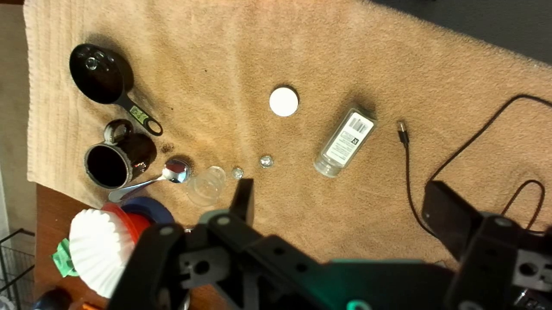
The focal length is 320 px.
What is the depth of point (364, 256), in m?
0.529
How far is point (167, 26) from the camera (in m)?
0.465
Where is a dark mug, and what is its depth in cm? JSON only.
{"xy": [140, 157], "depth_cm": 50.0}
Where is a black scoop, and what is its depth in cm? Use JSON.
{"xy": [96, 75], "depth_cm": 50.8}
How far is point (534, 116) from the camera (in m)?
0.405
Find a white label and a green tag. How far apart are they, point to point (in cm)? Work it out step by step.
White label: at (349, 136), depth ≈ 42.3 cm
Green tag: at (139, 115), depth ≈ 48.7 cm
Difference in the image plane ≈ 31.1 cm
Depth difference = 48.7 - 42.3 = 6.4 cm
Straight-line distance = √(difference in the image plane² + depth difference²) = √(31.1² + 6.4²) = 31.8 cm
